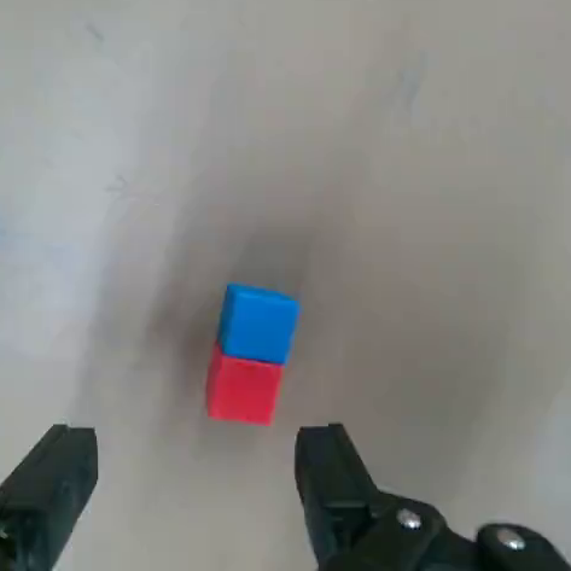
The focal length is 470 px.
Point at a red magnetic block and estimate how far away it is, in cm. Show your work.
Location: (242, 392)
Opposite edges: (234, 419), (248, 360)
Size in pixels = sqrt((248 - 234)^2 + (419 - 360)^2) = 61 px
Physical size ≈ 3.3 cm
Distance from the camera = focal length * physical size / size in pixels = 470 * 3.3 / 61 = 25.4 cm
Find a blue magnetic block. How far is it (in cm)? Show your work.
Location: (257, 322)
Opposite edges: (221, 318), (293, 331)
Size in pixels = sqrt((293 - 221)^2 + (331 - 318)^2) = 73 px
Physical size ≈ 3.9 cm
Distance from the camera = focal length * physical size / size in pixels = 470 * 3.9 / 73 = 25.1 cm
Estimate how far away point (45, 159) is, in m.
0.25
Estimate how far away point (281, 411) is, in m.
0.29
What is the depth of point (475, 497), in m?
0.33
